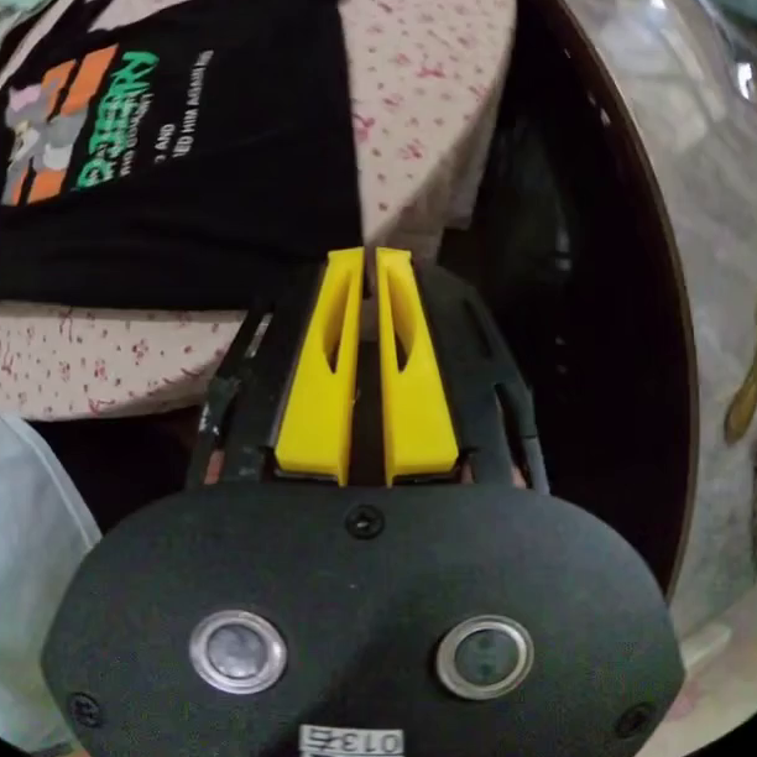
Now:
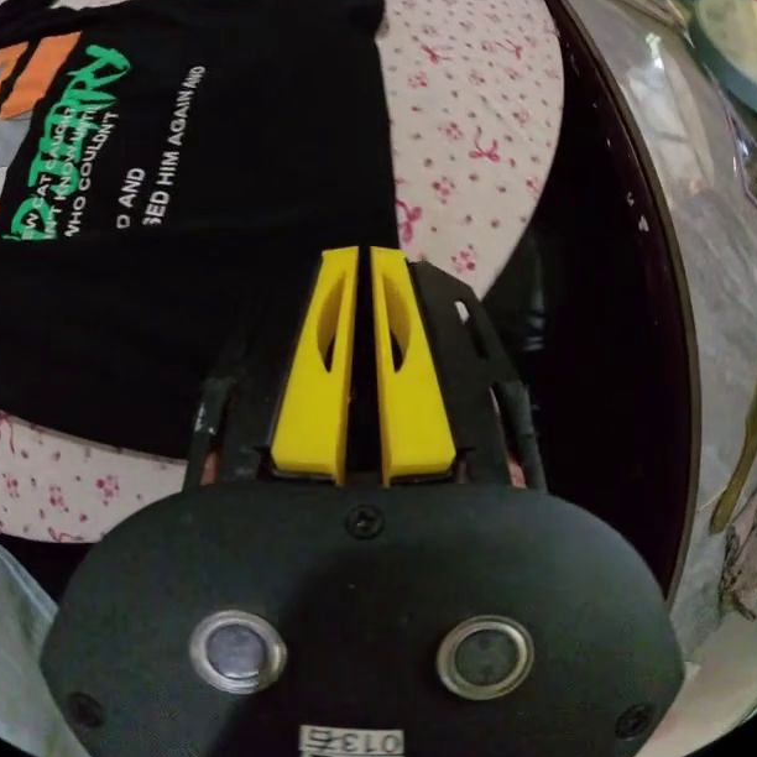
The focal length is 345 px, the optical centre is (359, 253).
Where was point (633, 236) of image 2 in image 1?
[601, 131]
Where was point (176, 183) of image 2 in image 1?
[196, 129]
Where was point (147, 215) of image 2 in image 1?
[176, 152]
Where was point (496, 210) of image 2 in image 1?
[440, 112]
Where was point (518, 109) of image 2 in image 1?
[464, 35]
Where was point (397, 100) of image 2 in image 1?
[356, 46]
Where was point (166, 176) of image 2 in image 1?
[188, 126]
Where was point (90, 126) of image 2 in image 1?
[133, 105]
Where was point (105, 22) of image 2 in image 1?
[134, 34]
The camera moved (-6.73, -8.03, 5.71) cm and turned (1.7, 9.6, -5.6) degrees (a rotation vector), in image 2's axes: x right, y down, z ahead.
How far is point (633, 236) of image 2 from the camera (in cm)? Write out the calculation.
Match in image 1: (601, 131)
Lens distortion: too large to triangulate
Depth by eye ≈ 29.2 cm
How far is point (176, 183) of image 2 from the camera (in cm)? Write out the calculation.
Match in image 1: (196, 129)
Lens distortion: too large to triangulate
Depth by eye ≈ 21.9 cm
